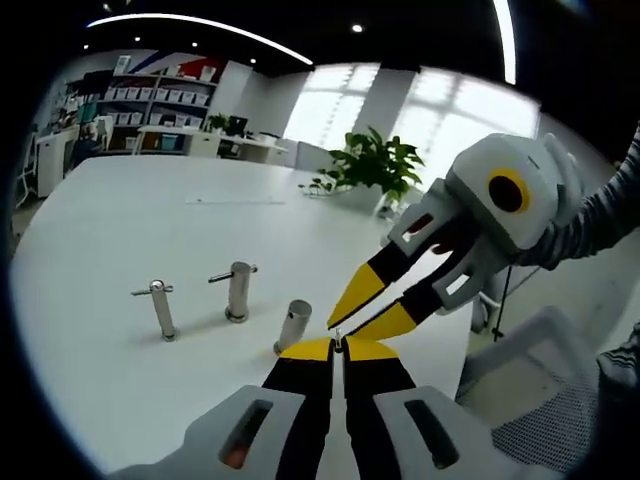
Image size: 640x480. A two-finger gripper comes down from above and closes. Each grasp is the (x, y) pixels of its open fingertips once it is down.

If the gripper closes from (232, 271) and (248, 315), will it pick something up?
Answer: Yes

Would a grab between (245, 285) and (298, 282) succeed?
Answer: No

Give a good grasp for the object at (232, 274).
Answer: [[200, 309], [258, 278]]

